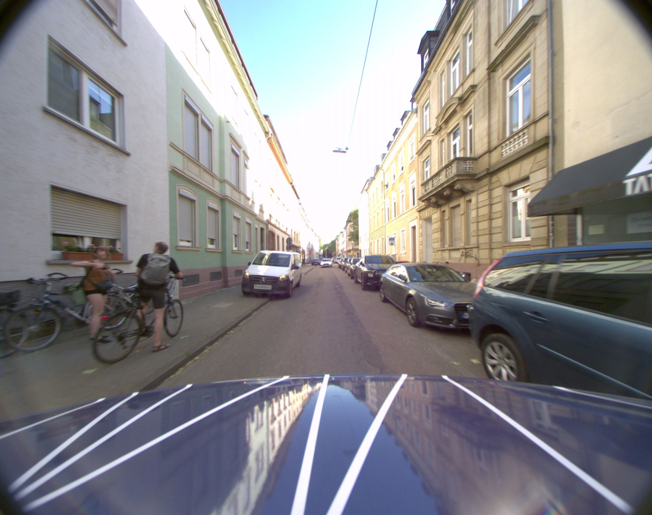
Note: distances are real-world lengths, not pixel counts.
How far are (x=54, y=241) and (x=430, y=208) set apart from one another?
51.1ft

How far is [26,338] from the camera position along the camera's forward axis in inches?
139

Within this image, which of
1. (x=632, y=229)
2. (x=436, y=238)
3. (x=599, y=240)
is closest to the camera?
(x=632, y=229)

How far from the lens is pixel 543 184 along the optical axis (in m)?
6.73

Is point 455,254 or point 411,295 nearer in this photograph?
point 411,295

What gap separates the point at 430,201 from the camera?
495 inches

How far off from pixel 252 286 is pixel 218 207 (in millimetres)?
4797

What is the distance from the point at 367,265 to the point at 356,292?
1.42 m

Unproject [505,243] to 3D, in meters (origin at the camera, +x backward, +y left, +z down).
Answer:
(-8.31, -6.47, -0.59)

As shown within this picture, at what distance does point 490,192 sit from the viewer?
8.87 meters

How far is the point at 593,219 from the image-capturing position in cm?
578

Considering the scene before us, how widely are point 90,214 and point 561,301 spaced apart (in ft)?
26.5

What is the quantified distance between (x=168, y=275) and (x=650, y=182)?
317 inches

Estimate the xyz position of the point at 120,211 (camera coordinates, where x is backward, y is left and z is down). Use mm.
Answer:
(-5693, 5137, -1202)

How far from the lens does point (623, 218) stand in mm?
5772

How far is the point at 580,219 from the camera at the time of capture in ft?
19.1

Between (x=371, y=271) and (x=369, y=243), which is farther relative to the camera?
(x=369, y=243)

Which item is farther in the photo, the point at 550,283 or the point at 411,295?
the point at 411,295

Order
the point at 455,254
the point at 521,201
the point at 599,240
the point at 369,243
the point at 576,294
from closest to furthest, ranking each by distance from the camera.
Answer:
the point at 576,294 < the point at 599,240 < the point at 521,201 < the point at 455,254 < the point at 369,243

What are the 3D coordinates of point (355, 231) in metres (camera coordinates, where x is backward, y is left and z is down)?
(-48.64, -5.97, -6.08)

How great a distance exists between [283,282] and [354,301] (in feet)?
9.18

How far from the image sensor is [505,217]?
8256 millimetres

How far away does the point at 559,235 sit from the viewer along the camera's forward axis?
6348 mm
